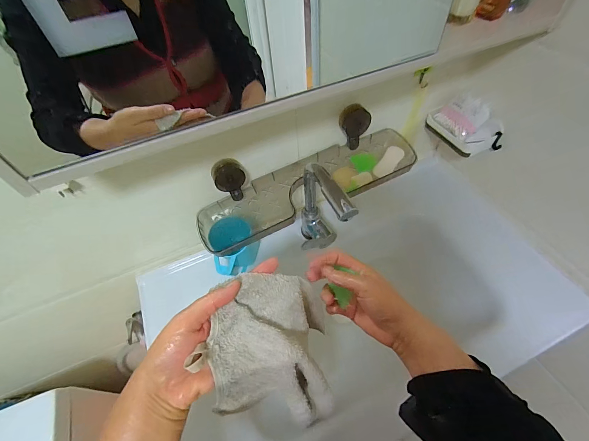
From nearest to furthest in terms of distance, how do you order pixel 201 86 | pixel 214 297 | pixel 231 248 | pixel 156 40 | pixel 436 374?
pixel 214 297, pixel 436 374, pixel 231 248, pixel 156 40, pixel 201 86

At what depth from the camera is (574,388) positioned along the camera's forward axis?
0.72 m

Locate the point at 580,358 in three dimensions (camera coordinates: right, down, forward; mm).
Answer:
(657, 317, 681)

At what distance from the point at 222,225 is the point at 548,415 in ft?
3.25

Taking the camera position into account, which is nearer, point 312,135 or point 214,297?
point 214,297

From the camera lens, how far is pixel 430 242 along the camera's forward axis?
0.77 m

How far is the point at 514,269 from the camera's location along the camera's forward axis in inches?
25.38

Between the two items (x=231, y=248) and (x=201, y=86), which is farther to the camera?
(x=201, y=86)

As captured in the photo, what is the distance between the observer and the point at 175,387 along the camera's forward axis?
248 millimetres

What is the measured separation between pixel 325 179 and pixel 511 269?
19.53 inches

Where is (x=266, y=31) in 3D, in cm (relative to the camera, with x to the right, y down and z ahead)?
(-19.9, -135.4, 211.4)

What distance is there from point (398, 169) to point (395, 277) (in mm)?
352

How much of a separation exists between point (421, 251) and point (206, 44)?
29.90 inches

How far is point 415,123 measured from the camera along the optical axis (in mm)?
662

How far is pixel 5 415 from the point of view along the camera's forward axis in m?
0.62

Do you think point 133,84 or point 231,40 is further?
point 231,40

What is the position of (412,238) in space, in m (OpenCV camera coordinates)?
(0.318, 0.049, 0.796)

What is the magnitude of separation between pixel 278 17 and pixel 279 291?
7.630ft

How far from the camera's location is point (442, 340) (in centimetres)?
30.7

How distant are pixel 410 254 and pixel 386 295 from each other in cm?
51.7

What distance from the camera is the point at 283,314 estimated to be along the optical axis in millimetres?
309

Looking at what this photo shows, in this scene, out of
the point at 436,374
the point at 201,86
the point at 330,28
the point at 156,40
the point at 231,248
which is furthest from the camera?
the point at 330,28

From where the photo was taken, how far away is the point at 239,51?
77.5cm
